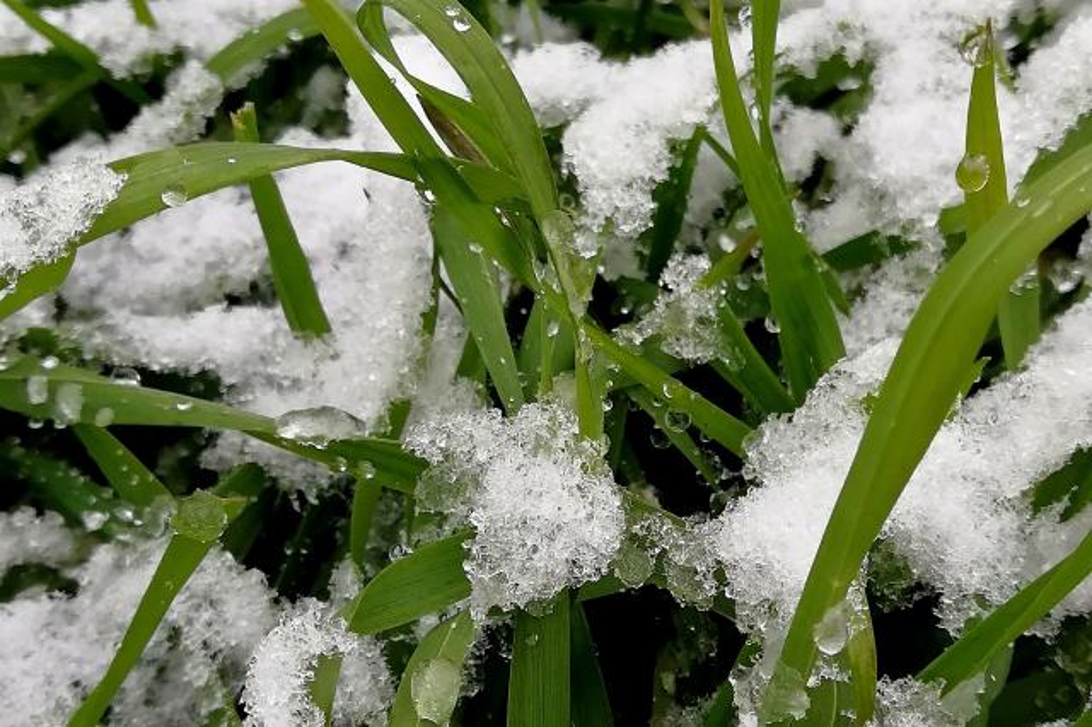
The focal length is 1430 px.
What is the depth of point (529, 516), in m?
0.17
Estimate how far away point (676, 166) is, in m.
0.21
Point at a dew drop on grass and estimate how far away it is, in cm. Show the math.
Location: (318, 425)
Edge pixels: (277, 425), (362, 425)
Size in the image = 362 − 277 = 85 px
Actual size ≈ 1.1 cm
Depth = focal length × actual size ÷ size in the image = 1430 × 1.1 ÷ 85 = 18.5 cm
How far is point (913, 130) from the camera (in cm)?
22.1
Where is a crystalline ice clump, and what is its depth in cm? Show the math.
Location: (522, 500)
Edge pixels: (453, 415), (587, 581)
Size in the image = √((587 − 453)² + (581 − 415)²) = 213 px
Actual size ≈ 2.6 cm
Depth = focal length × actual size ÷ size in the image = 1430 × 2.6 ÷ 213 = 17.5 cm
